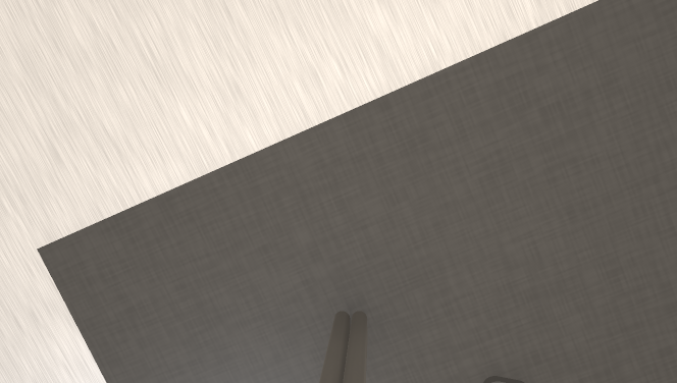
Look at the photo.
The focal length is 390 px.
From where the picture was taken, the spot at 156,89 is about 15.6 centimeters away.
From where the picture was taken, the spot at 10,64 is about 16.2 centimeters away.
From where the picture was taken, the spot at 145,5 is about 15.3 centimeters away.
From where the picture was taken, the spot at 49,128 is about 16.3 centimeters away.
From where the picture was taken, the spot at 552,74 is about 13.7 centimeters away.
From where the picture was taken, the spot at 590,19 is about 13.3 centimeters away.
